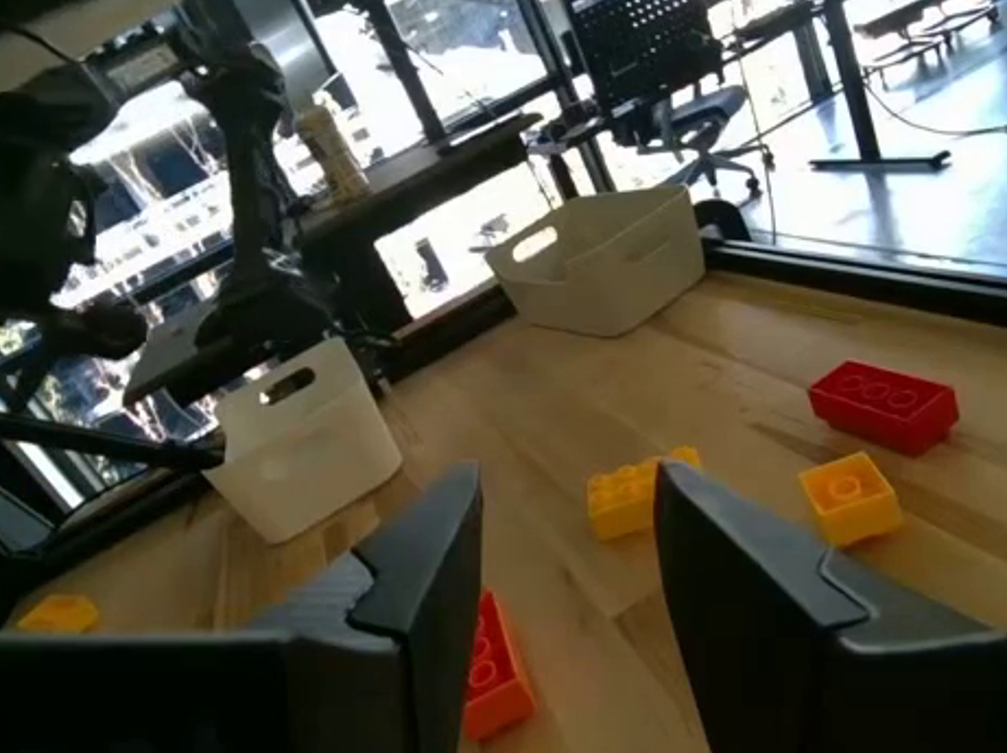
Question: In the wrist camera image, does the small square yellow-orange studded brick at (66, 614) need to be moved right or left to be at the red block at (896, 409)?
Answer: Right.

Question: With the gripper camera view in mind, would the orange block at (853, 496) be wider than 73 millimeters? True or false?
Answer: False.

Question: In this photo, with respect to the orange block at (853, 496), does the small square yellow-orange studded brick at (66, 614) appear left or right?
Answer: Left.

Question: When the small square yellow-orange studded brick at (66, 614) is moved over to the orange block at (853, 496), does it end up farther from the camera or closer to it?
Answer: Closer.

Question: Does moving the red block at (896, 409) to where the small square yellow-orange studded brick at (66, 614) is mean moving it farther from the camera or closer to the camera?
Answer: Farther.

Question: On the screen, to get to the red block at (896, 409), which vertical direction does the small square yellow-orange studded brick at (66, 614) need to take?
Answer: Up.

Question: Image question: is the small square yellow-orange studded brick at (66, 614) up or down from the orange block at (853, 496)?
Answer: Down.

